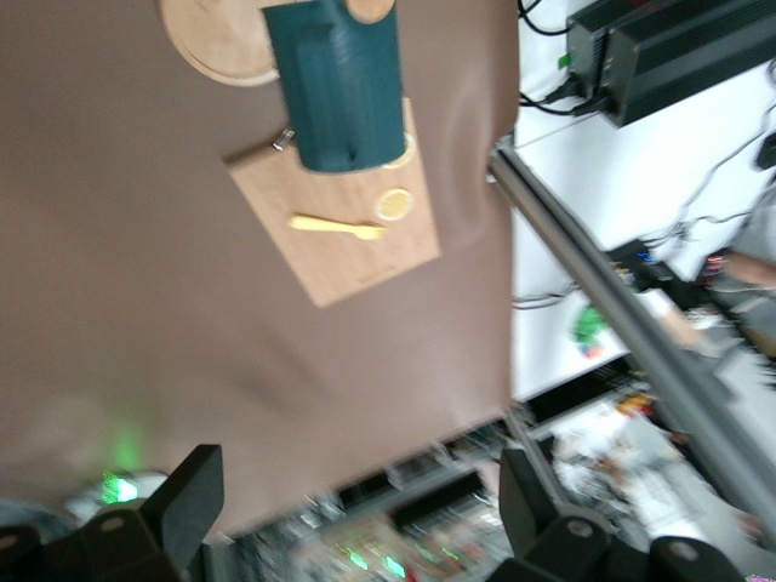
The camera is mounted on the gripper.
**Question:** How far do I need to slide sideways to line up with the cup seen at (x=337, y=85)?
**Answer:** left by 20 mm

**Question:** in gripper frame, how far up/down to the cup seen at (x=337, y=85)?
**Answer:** up by 171 mm

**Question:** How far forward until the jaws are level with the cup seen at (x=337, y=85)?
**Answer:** approx. 114 mm

